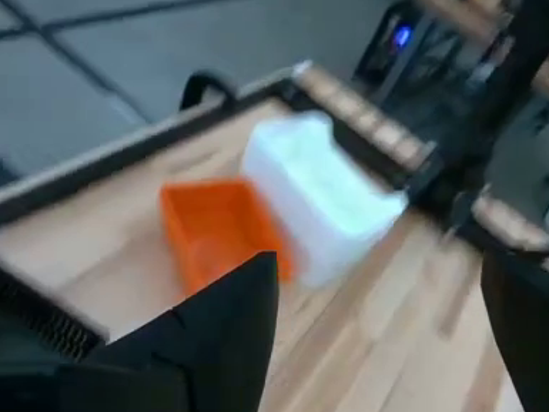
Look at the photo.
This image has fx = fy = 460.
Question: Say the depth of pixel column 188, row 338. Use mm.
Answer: 67

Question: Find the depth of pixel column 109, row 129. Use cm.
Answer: 187.5

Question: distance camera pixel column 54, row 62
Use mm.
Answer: 2031

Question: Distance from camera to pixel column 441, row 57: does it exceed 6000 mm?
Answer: no

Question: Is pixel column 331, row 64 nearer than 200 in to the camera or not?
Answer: yes

